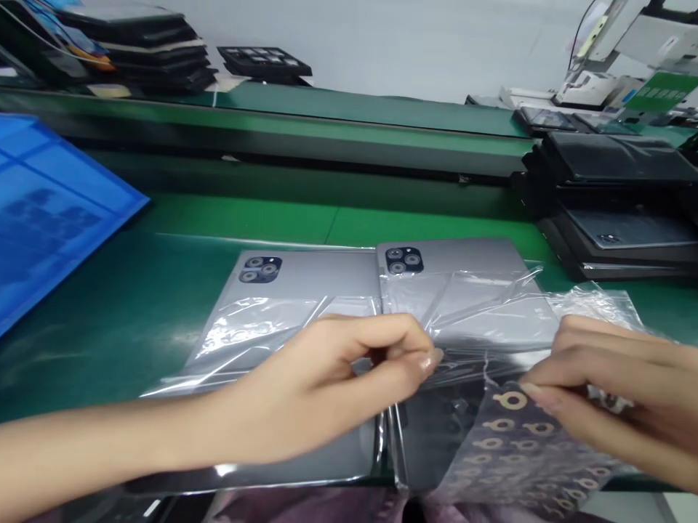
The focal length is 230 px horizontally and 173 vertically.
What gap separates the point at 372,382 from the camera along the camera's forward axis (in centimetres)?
9.6

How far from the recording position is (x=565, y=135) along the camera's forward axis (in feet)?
1.140

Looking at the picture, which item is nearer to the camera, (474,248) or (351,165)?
(474,248)

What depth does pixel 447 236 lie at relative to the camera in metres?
0.417

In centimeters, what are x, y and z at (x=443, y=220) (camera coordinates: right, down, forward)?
(19.2, -11.2, 44.3)

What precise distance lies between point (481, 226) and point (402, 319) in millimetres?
419

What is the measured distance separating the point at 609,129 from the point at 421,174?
0.730 m

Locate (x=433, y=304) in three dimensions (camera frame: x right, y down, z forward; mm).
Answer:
(81, 55, 212)

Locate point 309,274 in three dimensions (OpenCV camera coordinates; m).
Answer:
(-0.042, 0.019, 0.291)

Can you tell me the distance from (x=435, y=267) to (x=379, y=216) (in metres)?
0.265

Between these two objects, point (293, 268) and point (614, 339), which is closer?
point (614, 339)

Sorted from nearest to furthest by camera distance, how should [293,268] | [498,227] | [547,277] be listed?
[293,268], [547,277], [498,227]

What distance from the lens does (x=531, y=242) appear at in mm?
377

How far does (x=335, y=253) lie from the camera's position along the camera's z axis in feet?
0.997

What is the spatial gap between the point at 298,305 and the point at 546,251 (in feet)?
1.441

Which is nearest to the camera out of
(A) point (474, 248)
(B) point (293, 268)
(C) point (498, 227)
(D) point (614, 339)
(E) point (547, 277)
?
(D) point (614, 339)

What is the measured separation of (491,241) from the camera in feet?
0.799

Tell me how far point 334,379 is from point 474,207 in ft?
1.673

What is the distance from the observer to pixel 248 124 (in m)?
0.773

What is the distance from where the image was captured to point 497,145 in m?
0.597

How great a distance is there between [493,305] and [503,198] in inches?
17.03

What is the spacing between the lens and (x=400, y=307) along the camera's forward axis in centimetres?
21.7

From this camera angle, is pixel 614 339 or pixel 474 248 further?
pixel 474 248
